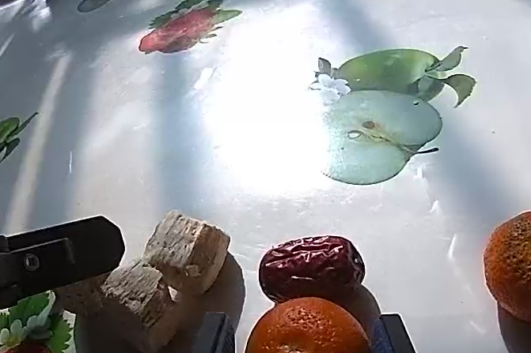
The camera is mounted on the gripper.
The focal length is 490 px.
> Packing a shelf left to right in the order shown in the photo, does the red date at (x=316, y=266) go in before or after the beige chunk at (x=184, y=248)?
After.
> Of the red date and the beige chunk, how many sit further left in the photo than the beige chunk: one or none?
None.
